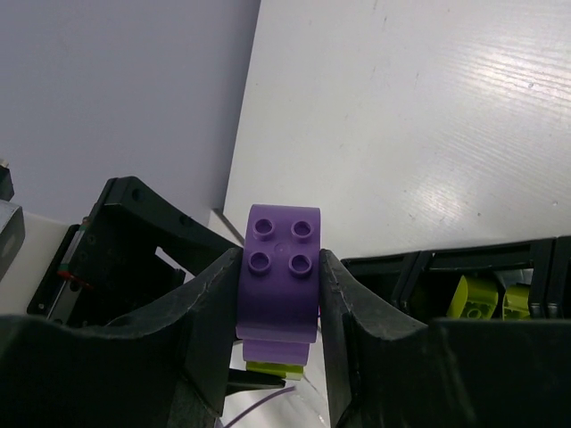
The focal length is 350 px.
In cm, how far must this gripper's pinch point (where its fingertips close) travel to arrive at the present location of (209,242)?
8.6

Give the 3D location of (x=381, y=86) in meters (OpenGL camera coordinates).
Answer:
(0.106, 0.150, -0.419)

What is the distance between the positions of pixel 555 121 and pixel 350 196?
24.2 centimetres

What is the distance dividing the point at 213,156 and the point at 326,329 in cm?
70.9

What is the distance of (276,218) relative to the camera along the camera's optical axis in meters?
0.15

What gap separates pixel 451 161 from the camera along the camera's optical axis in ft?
1.17

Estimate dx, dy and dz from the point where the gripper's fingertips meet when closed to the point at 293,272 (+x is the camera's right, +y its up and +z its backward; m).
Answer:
(0.006, -0.004, 0.016)

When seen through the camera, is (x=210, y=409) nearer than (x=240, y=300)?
Yes

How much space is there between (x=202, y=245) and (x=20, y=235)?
9.2cm

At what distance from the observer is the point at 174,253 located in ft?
0.73

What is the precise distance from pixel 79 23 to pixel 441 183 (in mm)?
572

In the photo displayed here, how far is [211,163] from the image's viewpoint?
2.551 feet

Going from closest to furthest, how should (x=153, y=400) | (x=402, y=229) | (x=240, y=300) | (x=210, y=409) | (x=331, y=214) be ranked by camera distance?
(x=153, y=400) → (x=210, y=409) → (x=240, y=300) → (x=402, y=229) → (x=331, y=214)

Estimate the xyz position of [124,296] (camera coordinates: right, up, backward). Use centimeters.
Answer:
(-9.6, -4.9, -20.0)

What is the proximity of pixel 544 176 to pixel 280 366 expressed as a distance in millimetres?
267

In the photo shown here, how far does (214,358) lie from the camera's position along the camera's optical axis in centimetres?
9.6

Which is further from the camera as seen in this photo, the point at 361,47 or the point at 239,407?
the point at 239,407

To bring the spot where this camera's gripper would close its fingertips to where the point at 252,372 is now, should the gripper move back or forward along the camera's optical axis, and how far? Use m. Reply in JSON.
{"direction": "forward", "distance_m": 0.045}

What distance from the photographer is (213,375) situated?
95mm

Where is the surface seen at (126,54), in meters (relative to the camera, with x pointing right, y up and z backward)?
(-0.280, 0.265, -0.585)

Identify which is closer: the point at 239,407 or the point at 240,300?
the point at 240,300

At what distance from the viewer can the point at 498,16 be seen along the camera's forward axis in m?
0.31

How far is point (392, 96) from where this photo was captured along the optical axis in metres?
0.41

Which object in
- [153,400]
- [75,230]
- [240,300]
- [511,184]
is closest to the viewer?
[153,400]

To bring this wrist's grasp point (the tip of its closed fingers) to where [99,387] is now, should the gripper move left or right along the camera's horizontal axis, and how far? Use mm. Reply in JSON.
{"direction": "left", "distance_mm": 20}

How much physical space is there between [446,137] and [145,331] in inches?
14.24

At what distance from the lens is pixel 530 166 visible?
29.9 cm
